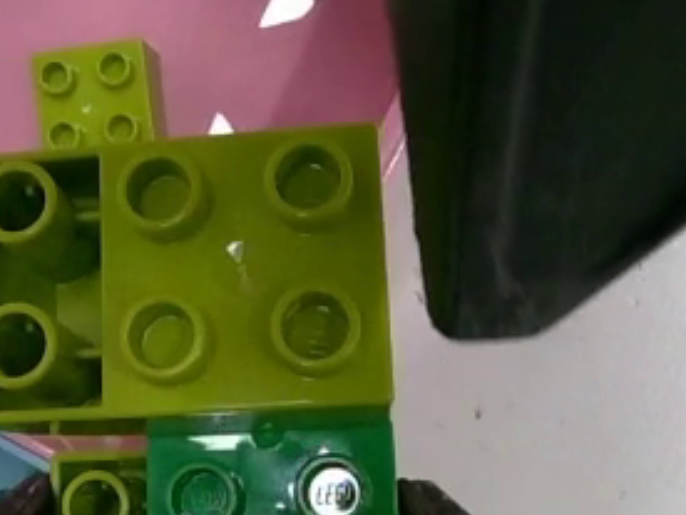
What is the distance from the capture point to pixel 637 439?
0.278 metres

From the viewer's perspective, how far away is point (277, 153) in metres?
0.108

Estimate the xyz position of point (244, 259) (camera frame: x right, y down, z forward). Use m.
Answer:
(-0.011, 0.000, 0.107)

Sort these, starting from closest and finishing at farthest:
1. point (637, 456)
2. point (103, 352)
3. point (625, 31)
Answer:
point (625, 31) < point (103, 352) < point (637, 456)

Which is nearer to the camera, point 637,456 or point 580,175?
point 580,175

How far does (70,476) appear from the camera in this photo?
0.129 m

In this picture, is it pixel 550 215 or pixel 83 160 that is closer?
pixel 550 215

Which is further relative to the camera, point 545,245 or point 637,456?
point 637,456

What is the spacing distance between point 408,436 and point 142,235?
18.6 centimetres

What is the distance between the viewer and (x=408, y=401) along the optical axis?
281 millimetres

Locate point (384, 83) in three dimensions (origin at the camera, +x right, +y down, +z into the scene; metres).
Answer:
(0.011, -0.048, 0.282)

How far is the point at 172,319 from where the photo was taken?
0.105 meters

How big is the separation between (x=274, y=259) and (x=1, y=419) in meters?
0.034

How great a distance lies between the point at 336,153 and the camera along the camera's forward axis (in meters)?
0.108

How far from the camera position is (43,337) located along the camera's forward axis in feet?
0.356

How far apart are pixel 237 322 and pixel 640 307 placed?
198 mm

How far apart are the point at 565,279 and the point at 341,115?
8.62 inches

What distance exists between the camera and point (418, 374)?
0.281m

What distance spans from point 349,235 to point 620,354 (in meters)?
0.190

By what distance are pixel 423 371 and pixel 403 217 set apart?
44mm

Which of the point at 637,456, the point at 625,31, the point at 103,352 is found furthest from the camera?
the point at 637,456

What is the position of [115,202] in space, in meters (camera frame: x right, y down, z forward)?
(-0.026, -0.006, 0.109)

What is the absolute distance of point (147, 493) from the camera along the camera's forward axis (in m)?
0.117
